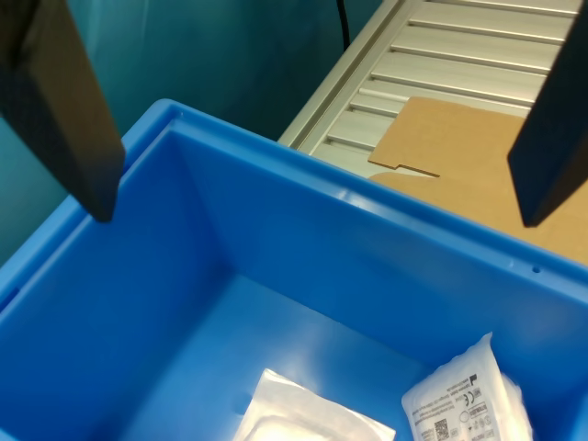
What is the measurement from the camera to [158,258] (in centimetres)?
29.8

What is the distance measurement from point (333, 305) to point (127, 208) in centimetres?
12.8

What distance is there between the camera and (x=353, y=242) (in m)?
0.251

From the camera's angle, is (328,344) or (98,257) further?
(328,344)

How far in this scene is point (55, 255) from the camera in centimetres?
23.4

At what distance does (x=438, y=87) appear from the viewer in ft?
1.510

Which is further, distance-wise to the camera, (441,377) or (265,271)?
(265,271)

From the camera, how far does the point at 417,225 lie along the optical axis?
22.0 cm

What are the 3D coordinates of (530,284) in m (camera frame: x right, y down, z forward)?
(0.084, 0.023, 0.206)

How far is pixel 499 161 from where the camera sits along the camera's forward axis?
39.9cm

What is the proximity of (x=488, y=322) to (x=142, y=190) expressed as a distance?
16.4cm

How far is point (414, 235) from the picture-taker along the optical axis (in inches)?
8.68

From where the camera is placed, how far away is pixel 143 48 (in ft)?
1.467

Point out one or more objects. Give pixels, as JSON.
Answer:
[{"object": "cotton packet", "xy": [471, 401]}]

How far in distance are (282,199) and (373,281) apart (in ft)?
0.197

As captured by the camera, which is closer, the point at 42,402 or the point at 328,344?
the point at 42,402

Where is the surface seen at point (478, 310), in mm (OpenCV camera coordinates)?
(76, 38, 240)

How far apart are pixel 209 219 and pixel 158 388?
104mm
